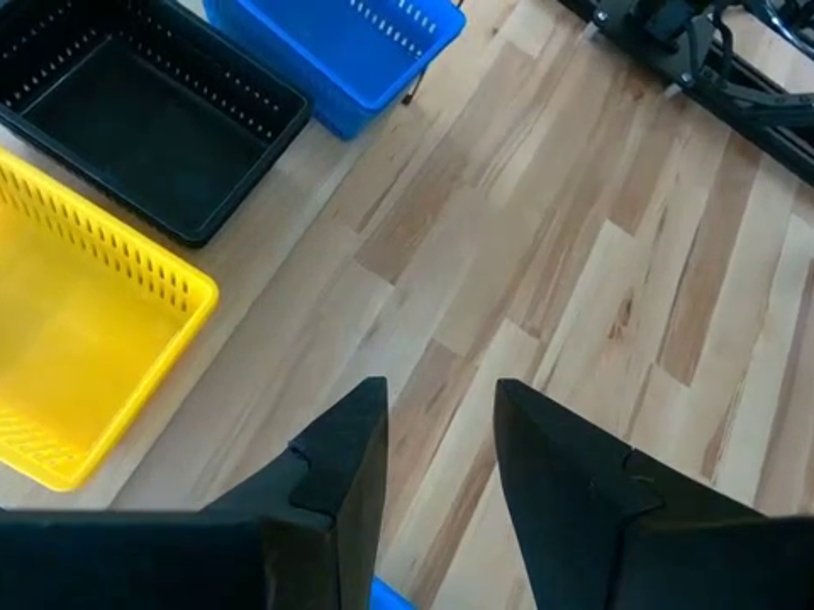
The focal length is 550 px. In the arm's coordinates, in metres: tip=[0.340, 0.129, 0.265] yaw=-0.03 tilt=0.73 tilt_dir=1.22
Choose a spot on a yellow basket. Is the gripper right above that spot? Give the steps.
Yellow basket: at (29, 312)
Where the gripper would land: (301, 474)
Error right in the image ≈ -0.178 m
Error up in the image ≈ 0.095 m
Image right, in the arm's axes = (cos(yaw), sin(yaw)) = (cos(-0.03), sin(-0.03)) = (1.000, -0.030)
Image up, in the arm's axes = (-sin(yaw), cos(yaw)) = (0.030, 1.000)
Move = error right * image right + error up * image up = -0.178 * (1.000, -0.030) + 0.095 * (0.030, 1.000) = (-0.175, 0.100) m
New position = tip + move = (0.340, 0.129) + (-0.175, 0.100) = (0.165, 0.229) m
Length of the move = sqrt((-0.175)^2 + 0.100^2) = 0.202 m
Lined up (within 0.02 m)? 0.202 >= 0.02, so no
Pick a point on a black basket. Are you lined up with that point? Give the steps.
Black basket: at (109, 77)
Where the gripper would land: (301, 474)
Error right in the image ≈ -0.156 m
Error up in the image ≈ 0.267 m
Image right, in the arm's axes = (cos(yaw), sin(yaw)) = (cos(-0.03), sin(-0.03)) = (1.000, -0.030)
Image up, in the arm's axes = (-sin(yaw), cos(yaw)) = (0.030, 1.000)
Move = error right * image right + error up * image up = -0.156 * (1.000, -0.030) + 0.267 * (0.030, 1.000) = (-0.148, 0.272) m
New position = tip + move = (0.340, 0.129) + (-0.148, 0.272) = (0.192, 0.401) m
Length of the move = sqrt((-0.148)^2 + 0.272^2) = 0.310 m
Lined up (within 0.02 m)? 0.310 >= 0.02, so no
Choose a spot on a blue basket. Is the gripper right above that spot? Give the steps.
Blue basket: at (350, 48)
Where the gripper would land: (301, 474)
Error right in the image ≈ 0.013 m
Error up in the image ≈ 0.326 m
Image right, in the arm's axes = (cos(yaw), sin(yaw)) = (cos(-0.03), sin(-0.03)) = (1.000, -0.030)
Image up, in the arm's axes = (-sin(yaw), cos(yaw)) = (0.030, 1.000)
Move = error right * image right + error up * image up = 0.013 * (1.000, -0.030) + 0.326 * (0.030, 1.000) = (0.023, 0.326) m
New position = tip + move = (0.340, 0.129) + (0.023, 0.326) = (0.363, 0.455) m
Length of the move = sqrt(0.023^2 + 0.326^2) = 0.327 m
Lined up (within 0.02 m)? 0.327 >= 0.02, so no
